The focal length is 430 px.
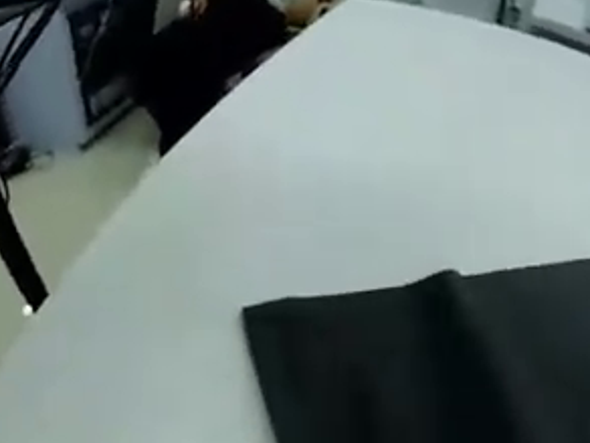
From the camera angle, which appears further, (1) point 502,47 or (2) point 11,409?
(1) point 502,47

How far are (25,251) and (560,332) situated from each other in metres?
0.528

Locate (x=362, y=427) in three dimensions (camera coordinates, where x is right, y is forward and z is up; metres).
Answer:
(0.023, 0.133, -0.070)

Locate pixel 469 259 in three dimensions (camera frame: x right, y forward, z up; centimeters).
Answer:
(8.8, 20.4, -1.8)

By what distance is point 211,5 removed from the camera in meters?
1.461

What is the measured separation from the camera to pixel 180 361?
155mm

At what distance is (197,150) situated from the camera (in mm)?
284

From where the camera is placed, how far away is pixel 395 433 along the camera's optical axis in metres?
0.131

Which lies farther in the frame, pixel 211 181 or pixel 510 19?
pixel 510 19

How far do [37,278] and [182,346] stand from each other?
16.27 inches

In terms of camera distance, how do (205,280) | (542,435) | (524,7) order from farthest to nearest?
(524,7) → (205,280) → (542,435)

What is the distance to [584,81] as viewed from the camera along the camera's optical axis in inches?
21.68

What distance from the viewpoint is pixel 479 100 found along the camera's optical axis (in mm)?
393

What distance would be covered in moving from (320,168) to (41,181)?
1.839 metres

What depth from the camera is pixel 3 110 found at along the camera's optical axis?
63.69 inches

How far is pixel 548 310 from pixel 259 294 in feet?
0.450

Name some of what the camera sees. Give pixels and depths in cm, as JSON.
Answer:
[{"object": "dark grey sleeve", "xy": [516, 373], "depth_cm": 15.0}]

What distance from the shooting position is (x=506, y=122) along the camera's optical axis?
353mm
